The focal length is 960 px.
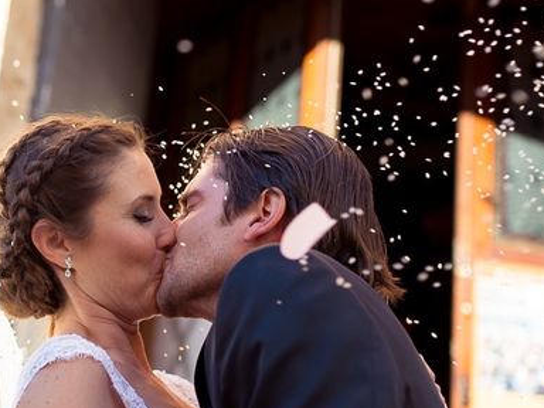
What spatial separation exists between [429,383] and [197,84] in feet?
12.2

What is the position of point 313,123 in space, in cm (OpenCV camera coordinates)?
(16, -30, 368)

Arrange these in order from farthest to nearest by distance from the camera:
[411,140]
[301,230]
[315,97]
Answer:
[411,140] → [315,97] → [301,230]

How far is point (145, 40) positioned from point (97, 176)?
314 cm

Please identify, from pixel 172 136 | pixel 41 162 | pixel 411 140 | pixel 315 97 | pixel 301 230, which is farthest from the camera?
pixel 411 140

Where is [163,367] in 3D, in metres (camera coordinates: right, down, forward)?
(-0.46, 0.70, 4.04)

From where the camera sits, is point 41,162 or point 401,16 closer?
point 41,162

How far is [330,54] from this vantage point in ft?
12.8

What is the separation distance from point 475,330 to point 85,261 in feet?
7.33

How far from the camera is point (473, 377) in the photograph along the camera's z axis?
365cm

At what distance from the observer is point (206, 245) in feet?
5.28

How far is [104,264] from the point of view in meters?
1.82

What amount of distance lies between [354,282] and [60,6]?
2.51 meters

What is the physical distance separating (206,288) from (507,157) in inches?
104

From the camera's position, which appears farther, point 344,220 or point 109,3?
point 109,3

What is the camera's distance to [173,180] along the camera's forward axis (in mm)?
3926

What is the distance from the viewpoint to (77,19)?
11.9 feet

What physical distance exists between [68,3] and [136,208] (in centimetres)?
187

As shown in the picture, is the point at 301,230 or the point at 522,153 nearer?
the point at 301,230

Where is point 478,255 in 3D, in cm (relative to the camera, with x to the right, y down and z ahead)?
(83, 21, 387)

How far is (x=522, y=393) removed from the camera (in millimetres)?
3727

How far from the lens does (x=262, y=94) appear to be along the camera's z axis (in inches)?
166

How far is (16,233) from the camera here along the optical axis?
187 cm
